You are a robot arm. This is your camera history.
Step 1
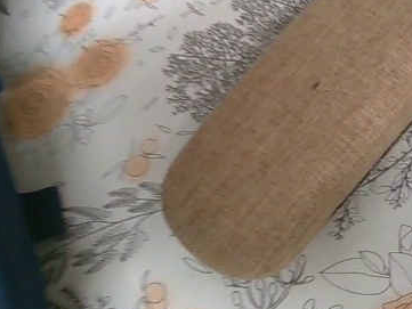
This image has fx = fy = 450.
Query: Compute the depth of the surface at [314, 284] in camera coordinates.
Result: From the lens, the surface at [314, 284] is about 7.0 inches away.
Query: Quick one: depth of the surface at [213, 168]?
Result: The distance between the lens and the surface at [213, 168] is 6.5 inches.
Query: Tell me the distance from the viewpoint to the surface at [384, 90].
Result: From where the picture was taken, the surface at [384, 90] is about 6.2 inches away.
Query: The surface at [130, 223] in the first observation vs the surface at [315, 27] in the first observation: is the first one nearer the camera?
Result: No
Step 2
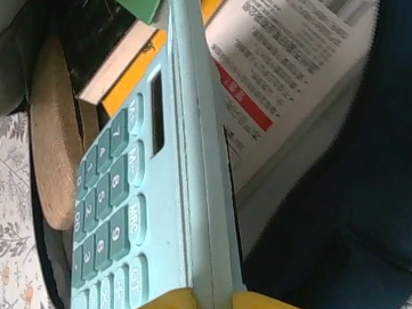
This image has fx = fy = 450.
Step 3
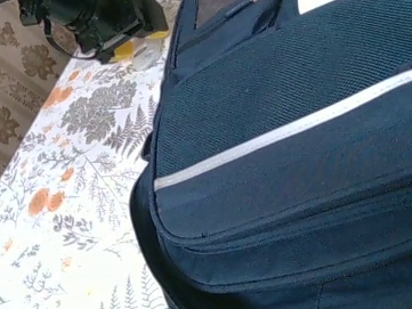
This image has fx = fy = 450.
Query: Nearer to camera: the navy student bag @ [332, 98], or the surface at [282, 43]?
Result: Comparing the navy student bag @ [332, 98] and the surface at [282, 43], the smaller distance from the camera belongs to the navy student bag @ [332, 98].
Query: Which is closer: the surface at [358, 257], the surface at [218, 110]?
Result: Between the surface at [218, 110] and the surface at [358, 257], the nearer to the camera turns out to be the surface at [358, 257].
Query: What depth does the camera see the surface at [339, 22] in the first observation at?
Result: The surface at [339, 22] in the first observation has a depth from the camera of 6.7 inches.
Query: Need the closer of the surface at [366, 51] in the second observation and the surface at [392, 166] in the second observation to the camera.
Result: In the depth comparison of the surface at [366, 51] in the second observation and the surface at [392, 166] in the second observation, the closer one is the surface at [392, 166] in the second observation.
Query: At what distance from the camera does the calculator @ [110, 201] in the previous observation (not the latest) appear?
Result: The range from the camera to the calculator @ [110, 201] in the previous observation (not the latest) is 7.0 inches.
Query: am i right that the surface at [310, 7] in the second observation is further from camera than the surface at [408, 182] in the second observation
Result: Yes
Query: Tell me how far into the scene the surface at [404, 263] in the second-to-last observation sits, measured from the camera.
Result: The distance from the camera to the surface at [404, 263] in the second-to-last observation is 6.4 inches.
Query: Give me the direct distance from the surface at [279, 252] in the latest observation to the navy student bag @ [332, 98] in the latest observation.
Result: The direct distance between the surface at [279, 252] in the latest observation and the navy student bag @ [332, 98] in the latest observation works out to 3.8 inches.
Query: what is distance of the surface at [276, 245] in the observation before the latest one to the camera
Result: The distance between the lens and the surface at [276, 245] in the observation before the latest one is 6.5 inches.
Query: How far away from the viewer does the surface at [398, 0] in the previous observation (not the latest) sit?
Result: Judging by eye, the surface at [398, 0] in the previous observation (not the latest) is 6.2 inches from the camera.
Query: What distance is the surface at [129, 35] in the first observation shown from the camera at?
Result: The distance from the camera to the surface at [129, 35] in the first observation shown comes out to 9.7 inches.
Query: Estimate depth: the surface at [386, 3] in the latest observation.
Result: The range from the camera to the surface at [386, 3] in the latest observation is 11.1 inches.
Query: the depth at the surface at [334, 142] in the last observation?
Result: From where the picture was taken, the surface at [334, 142] in the last observation is about 9.7 inches away.
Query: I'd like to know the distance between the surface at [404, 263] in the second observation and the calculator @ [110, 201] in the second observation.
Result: The calculator @ [110, 201] in the second observation lies at a distance from the surface at [404, 263] in the second observation of about 4.5 inches.
